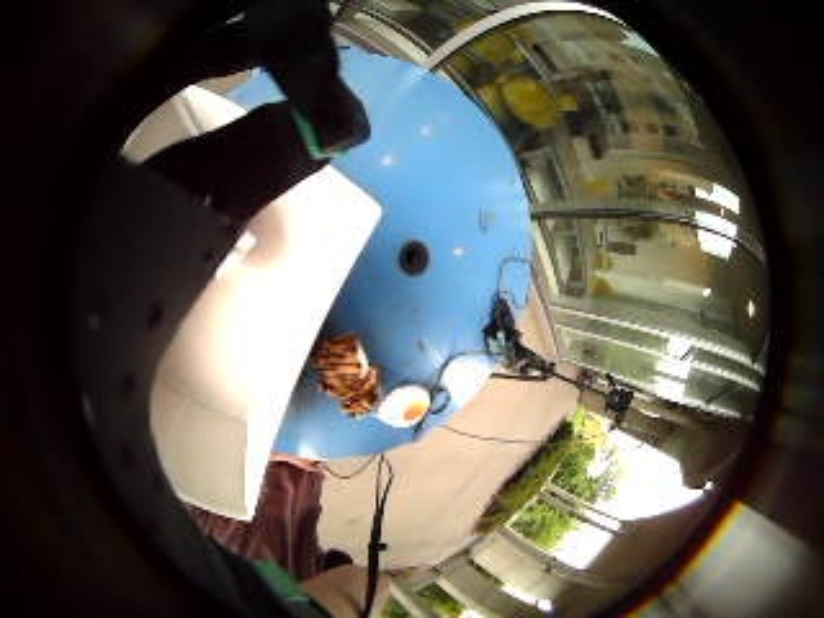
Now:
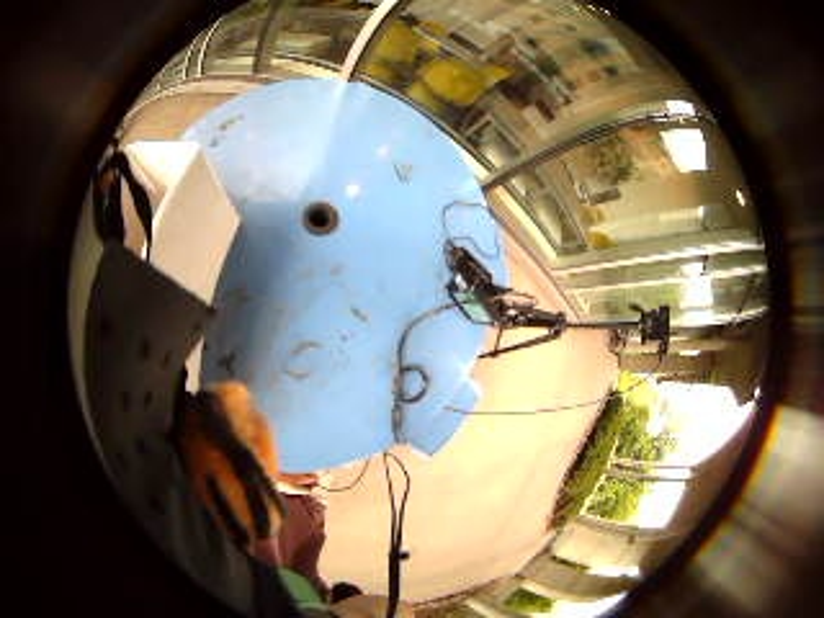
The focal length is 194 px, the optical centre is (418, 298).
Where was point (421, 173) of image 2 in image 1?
[496, 225]
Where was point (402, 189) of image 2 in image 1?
[480, 239]
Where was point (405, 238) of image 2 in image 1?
[470, 286]
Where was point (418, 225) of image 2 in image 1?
[481, 276]
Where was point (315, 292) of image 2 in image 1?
[394, 325]
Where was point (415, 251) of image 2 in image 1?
[473, 298]
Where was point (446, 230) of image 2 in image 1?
[498, 283]
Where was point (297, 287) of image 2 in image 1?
[380, 318]
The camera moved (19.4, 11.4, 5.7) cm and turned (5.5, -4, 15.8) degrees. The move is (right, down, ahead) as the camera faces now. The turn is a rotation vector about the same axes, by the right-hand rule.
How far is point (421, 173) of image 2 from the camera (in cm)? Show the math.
Match in image 1: (496, 225)
Lens distortion: too large to triangulate
Estimated depth ≈ 45.8 cm
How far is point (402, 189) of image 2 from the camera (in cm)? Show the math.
Match in image 1: (480, 239)
Lens distortion: too large to triangulate
Estimated depth ≈ 43.5 cm
